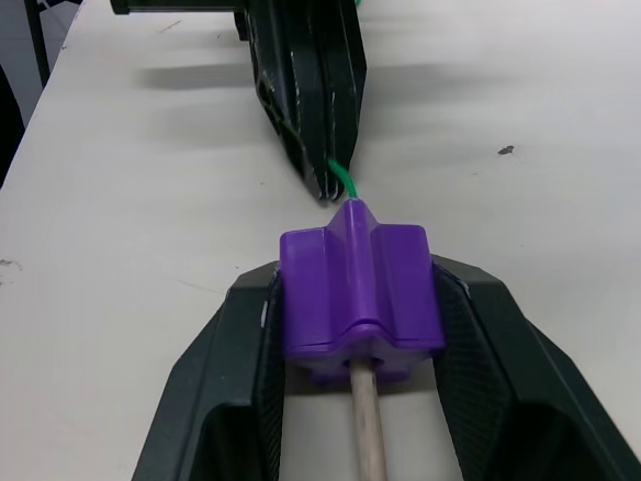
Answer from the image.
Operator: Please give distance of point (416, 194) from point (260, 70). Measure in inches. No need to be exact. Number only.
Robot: 2
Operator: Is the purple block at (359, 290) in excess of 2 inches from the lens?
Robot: yes
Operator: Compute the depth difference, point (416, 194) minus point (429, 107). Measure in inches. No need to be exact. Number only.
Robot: -1
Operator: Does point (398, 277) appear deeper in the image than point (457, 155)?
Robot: no
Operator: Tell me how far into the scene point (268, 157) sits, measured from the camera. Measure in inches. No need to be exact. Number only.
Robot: 5
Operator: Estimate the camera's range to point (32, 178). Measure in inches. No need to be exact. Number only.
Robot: 5
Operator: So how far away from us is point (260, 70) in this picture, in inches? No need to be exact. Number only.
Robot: 5
